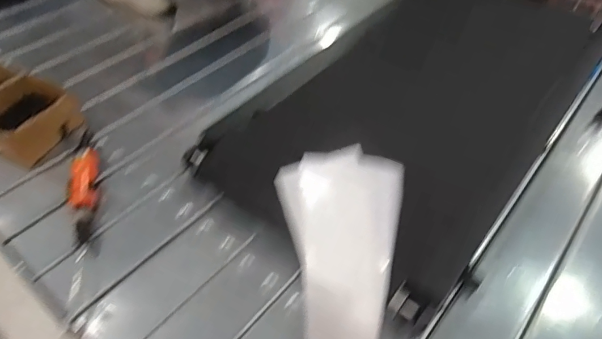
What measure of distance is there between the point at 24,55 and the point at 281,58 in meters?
0.665

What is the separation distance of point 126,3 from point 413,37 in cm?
82.0

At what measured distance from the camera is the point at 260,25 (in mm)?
1177

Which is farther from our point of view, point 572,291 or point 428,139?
point 428,139

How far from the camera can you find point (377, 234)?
0.378 meters

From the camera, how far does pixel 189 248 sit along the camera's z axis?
0.701m

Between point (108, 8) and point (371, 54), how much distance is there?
30.83 inches

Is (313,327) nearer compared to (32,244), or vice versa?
(313,327)

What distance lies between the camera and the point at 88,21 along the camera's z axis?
4.204ft

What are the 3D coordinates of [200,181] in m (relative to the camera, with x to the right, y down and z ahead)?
(-0.192, 0.023, 0.821)

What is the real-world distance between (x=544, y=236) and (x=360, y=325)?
0.515 metres

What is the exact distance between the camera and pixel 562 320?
625 mm

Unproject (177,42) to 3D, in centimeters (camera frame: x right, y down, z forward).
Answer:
(-36.4, -37.4, 126.9)

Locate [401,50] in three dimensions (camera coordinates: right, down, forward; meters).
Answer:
(0.292, -0.348, 1.256)

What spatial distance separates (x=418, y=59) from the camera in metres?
1.264

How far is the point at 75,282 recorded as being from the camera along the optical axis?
2.148 feet

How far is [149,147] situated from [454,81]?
2.826 ft

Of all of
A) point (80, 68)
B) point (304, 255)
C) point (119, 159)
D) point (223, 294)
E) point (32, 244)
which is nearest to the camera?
point (304, 255)

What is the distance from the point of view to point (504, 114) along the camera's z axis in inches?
47.39

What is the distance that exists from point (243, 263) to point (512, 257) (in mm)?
431

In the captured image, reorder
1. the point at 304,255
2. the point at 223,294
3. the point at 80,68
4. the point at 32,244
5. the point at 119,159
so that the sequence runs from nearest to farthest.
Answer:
1. the point at 304,255
2. the point at 223,294
3. the point at 32,244
4. the point at 119,159
5. the point at 80,68

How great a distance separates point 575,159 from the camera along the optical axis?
2.777 ft
